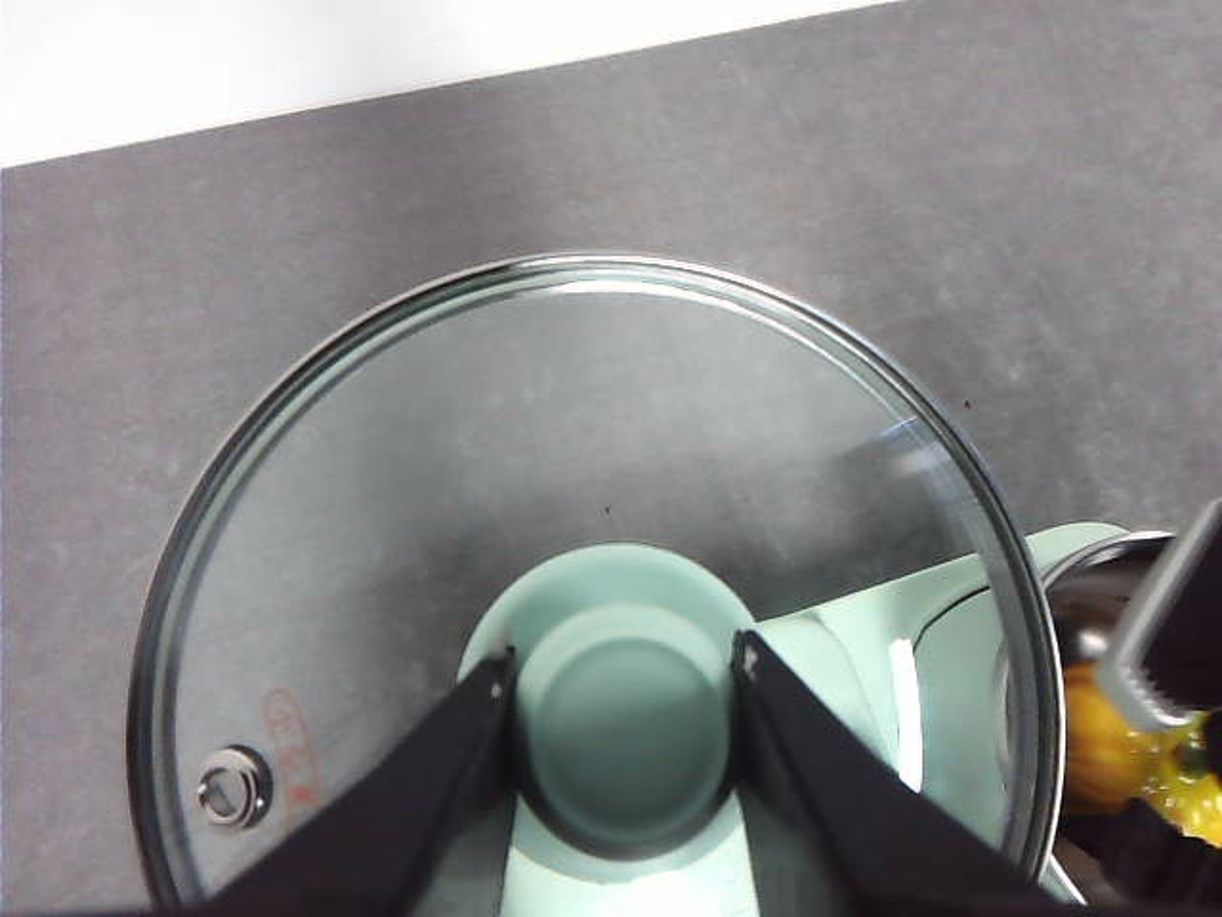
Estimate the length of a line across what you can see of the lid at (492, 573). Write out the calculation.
Real size: about 15.0 cm
Edge pixels: (152, 586), (1026, 554)
Apparent size = sqrt((1026 - 152)^2 + (586 - 554)^2) = 875 px
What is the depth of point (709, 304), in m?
0.16
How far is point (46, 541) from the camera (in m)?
0.43
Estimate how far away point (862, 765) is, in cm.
8.5
